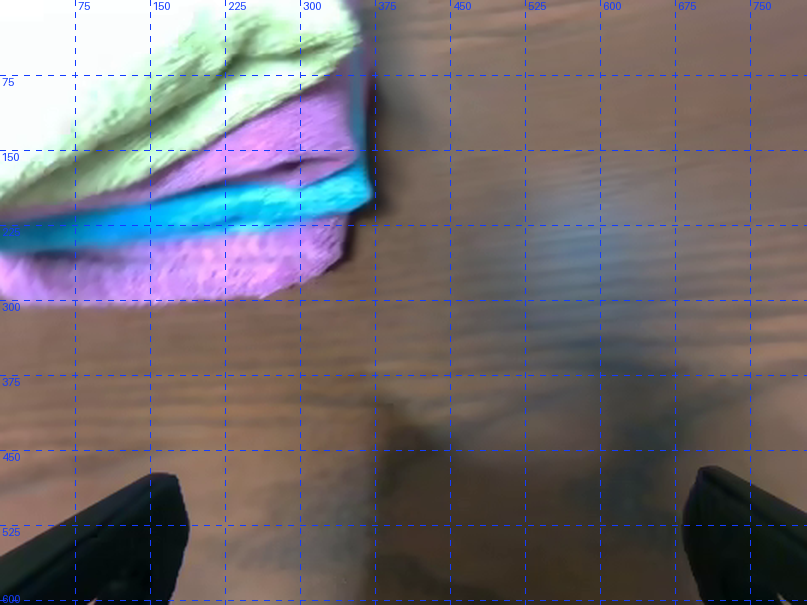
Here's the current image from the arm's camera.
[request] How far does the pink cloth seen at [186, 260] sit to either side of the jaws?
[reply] 9.6 centimetres left, approximately.
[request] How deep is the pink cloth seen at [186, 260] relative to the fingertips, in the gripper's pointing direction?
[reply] Estimated 13.4 centimetres.
